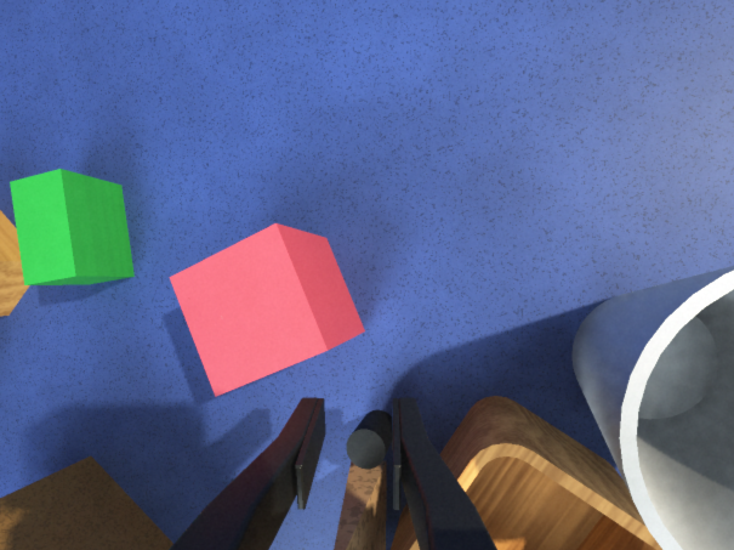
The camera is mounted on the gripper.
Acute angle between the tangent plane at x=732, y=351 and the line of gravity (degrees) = 8
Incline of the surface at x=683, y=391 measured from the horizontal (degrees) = 0
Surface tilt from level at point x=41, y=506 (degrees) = 90
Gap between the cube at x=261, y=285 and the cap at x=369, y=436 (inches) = 1.3
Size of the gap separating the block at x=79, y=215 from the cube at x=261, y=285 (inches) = 2.5
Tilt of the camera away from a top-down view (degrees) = 15
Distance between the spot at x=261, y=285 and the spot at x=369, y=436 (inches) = 2.8
